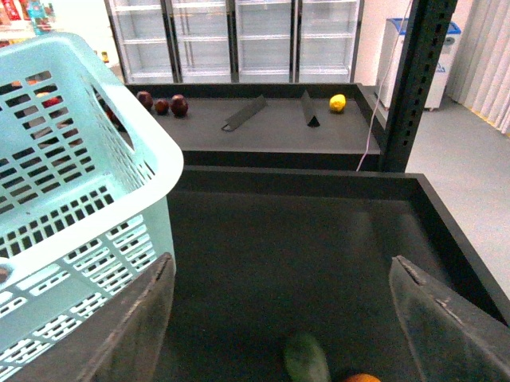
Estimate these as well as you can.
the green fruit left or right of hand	right
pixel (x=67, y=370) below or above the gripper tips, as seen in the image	below
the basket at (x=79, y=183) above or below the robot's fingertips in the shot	above
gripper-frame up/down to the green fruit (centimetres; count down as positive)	+33.8
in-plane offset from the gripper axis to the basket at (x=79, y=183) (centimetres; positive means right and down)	-24.9, +13.2
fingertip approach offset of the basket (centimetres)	30.4
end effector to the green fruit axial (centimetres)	18.5
